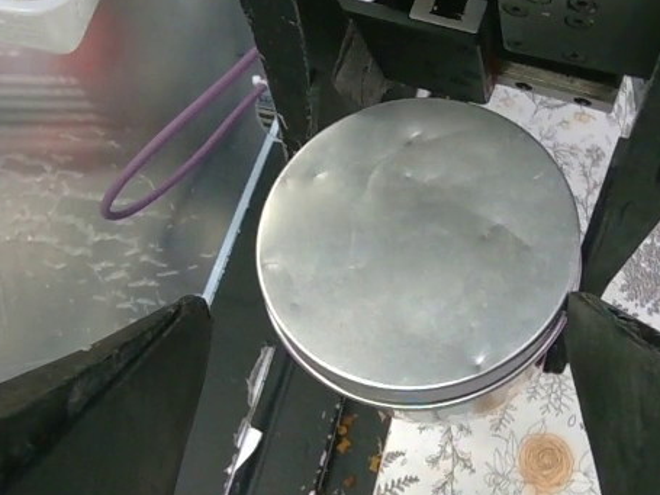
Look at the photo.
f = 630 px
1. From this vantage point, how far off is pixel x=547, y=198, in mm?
152 millimetres
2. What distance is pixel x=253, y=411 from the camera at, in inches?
18.5 inches
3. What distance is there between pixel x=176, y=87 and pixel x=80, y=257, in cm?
18.1 centimetres
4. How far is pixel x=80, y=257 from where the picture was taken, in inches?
21.0 inches
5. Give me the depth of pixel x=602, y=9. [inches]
5.2 inches
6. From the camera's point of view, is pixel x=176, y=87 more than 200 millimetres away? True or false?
true
